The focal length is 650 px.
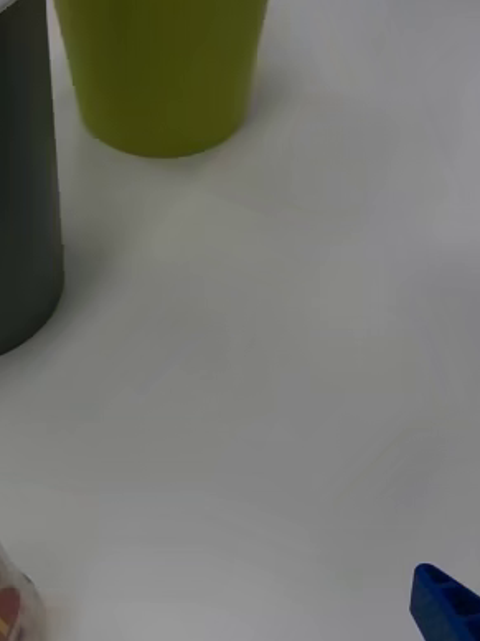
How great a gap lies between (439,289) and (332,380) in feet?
0.400

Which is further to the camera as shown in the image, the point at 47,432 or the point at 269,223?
the point at 269,223

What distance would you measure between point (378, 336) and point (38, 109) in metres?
0.270

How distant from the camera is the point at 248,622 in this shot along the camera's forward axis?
343 mm

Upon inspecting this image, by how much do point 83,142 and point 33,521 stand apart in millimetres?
358

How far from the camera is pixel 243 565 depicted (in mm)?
362

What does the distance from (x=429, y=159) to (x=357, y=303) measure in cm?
18.3

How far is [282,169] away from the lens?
1.920 feet

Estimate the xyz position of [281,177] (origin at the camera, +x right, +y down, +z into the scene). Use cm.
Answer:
(3.4, -11.9, 57.7)

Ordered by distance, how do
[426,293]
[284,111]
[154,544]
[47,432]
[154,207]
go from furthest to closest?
[284,111] → [154,207] → [426,293] → [47,432] → [154,544]

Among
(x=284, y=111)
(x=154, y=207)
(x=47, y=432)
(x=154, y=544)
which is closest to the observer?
(x=154, y=544)

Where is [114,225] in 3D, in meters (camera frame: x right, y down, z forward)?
(-0.102, -0.076, 0.530)

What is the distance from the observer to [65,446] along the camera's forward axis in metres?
0.400

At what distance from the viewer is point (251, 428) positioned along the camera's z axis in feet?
1.379

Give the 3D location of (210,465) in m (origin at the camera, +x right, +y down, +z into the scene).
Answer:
(-0.019, 0.091, 0.401)

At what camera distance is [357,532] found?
38.2 centimetres

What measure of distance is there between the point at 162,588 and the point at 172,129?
379mm

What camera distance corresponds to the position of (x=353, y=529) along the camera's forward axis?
1.256 feet

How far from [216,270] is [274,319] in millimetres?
63

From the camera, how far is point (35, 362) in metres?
0.439

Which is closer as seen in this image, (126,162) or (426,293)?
(426,293)

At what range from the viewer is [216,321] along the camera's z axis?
0.474 m

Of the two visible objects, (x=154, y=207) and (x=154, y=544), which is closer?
(x=154, y=544)
